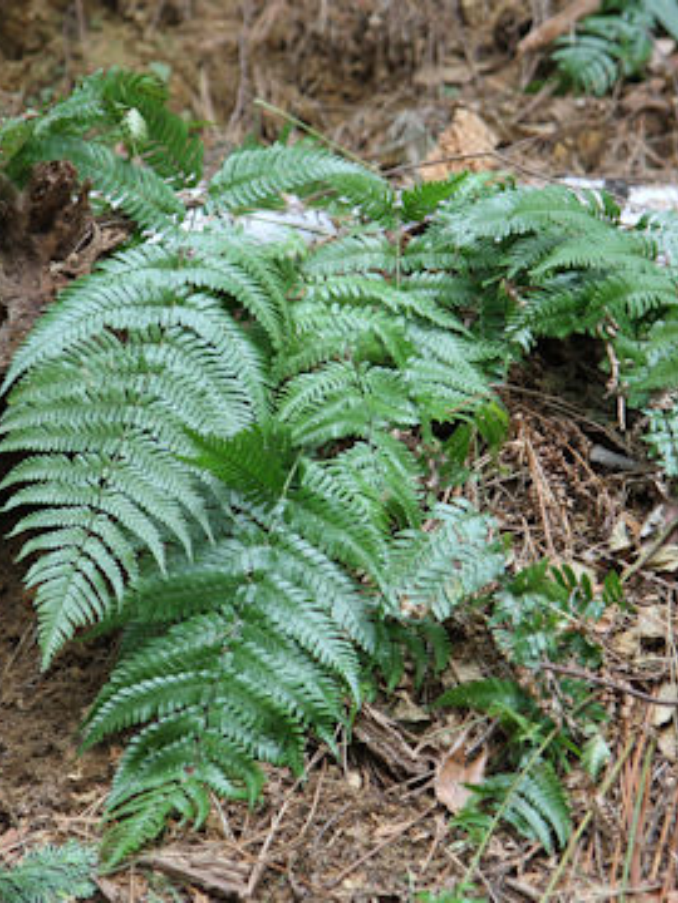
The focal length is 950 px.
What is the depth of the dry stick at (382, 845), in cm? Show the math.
Edges: (332, 883), (434, 805)
True span ≈ 29.9 cm
Span in the image = √((434 - 332)² + (883 - 805)²) = 128 px
Depth = focal length × true span / span in the image = 950 × 29.9 / 128 = 221.9 cm
